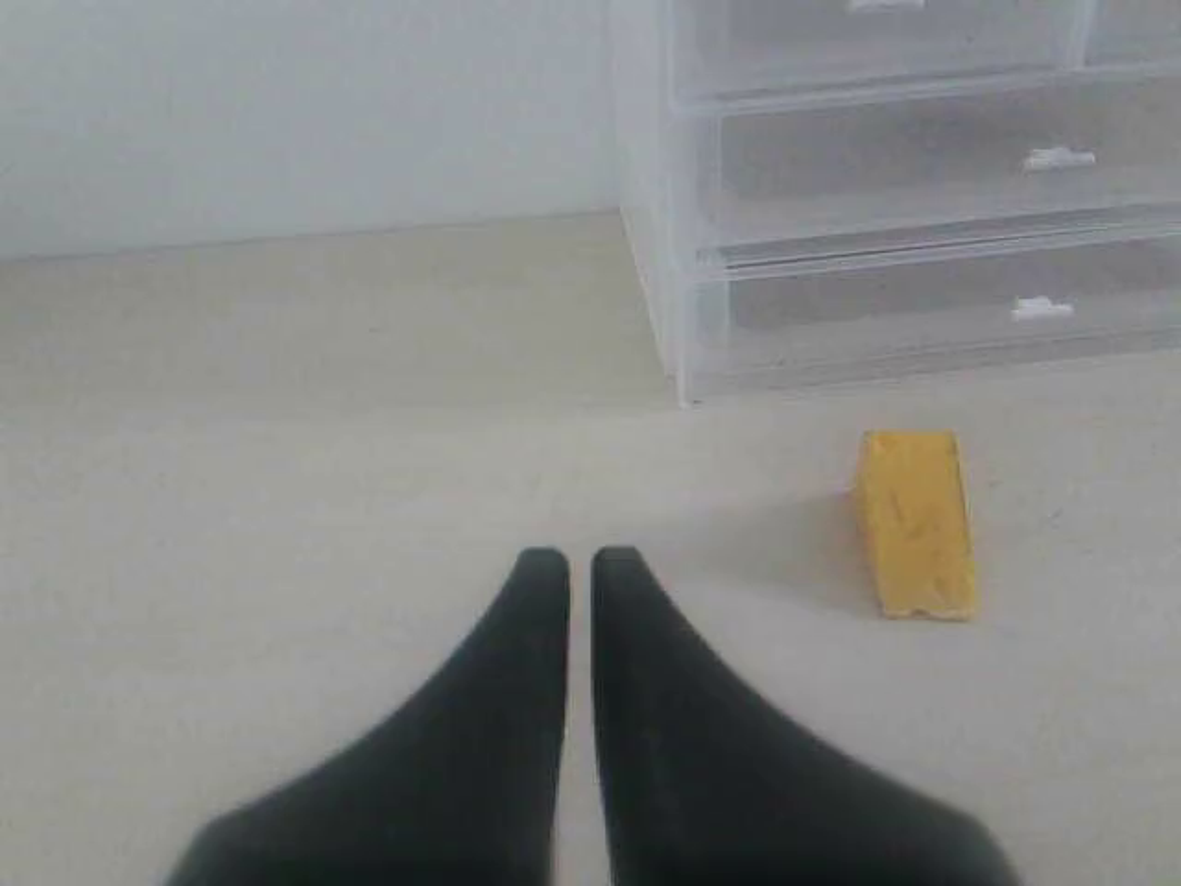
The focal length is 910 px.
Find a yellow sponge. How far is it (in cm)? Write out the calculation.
Pixel: (914, 523)
Edges: (903, 431), (925, 618)
Apparent size = √((925 - 903)² + (618 - 431)²) = 188 px
Physical size ≈ 7.2 cm
Depth = focal length × physical size / apparent size = 910 × 7.2 / 188 = 34.9 cm
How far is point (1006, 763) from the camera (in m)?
0.301
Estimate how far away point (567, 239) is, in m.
0.657
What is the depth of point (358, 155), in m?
0.639
